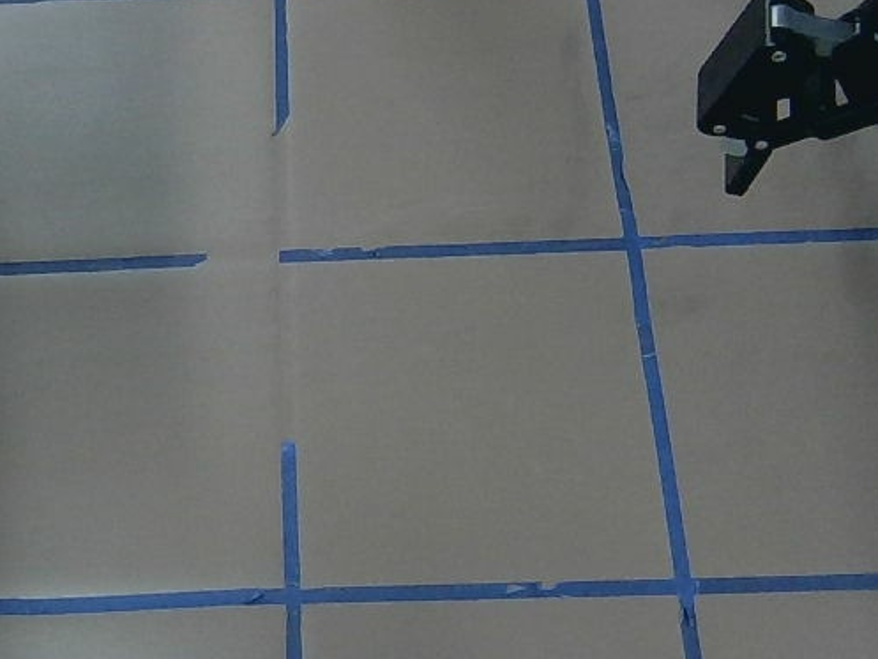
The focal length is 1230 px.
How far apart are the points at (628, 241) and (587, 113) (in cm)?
10.7
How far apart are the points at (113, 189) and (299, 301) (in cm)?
16.4
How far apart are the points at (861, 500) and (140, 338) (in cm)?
48.6
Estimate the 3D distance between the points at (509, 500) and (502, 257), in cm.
17.4
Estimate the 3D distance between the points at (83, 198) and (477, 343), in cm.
30.5
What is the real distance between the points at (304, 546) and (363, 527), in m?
0.040
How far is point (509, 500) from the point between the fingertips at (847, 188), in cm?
34.7
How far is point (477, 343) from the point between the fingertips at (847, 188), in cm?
35.2
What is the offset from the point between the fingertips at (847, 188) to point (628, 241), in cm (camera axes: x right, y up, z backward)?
1.4, -1.2, -35.5
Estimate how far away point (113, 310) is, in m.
0.871
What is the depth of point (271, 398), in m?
0.839
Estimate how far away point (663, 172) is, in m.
0.898
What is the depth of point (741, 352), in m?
0.834
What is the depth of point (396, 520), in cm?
80.0
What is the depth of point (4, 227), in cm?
90.6
